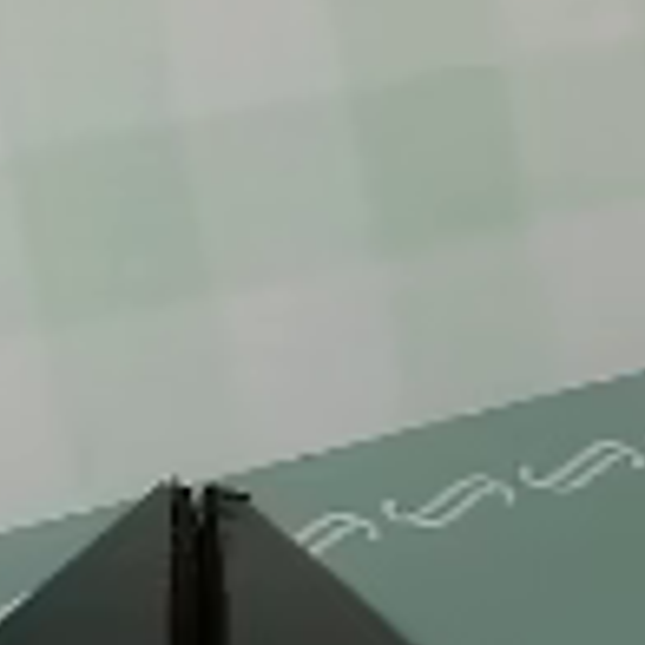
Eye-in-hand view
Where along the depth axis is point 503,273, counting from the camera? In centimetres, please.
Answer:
~37.1 cm
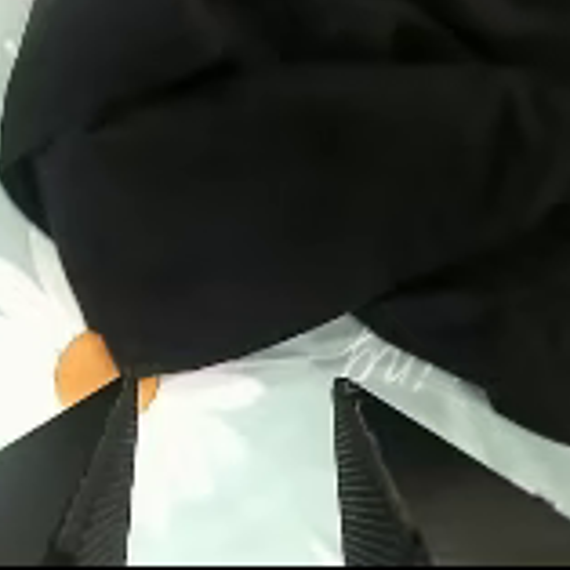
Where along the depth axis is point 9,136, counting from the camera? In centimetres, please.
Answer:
~27.8 cm
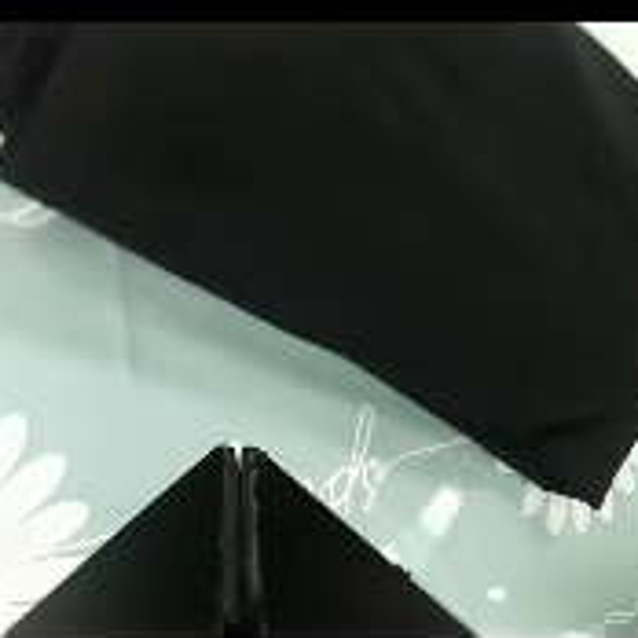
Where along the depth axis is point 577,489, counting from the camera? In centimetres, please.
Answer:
~42.5 cm
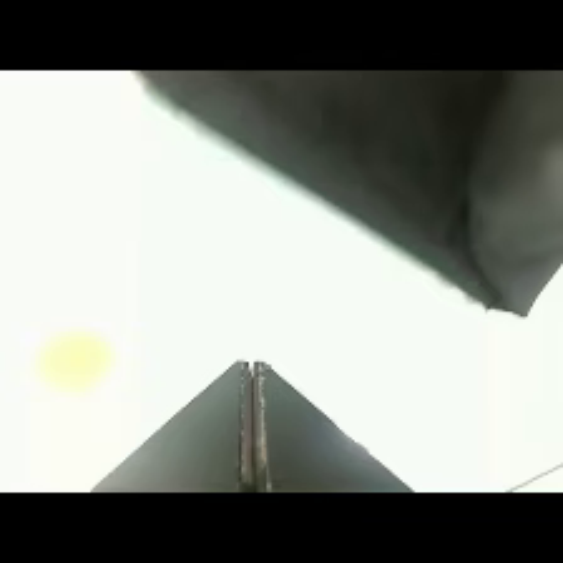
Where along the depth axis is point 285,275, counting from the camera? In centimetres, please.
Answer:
~35.1 cm
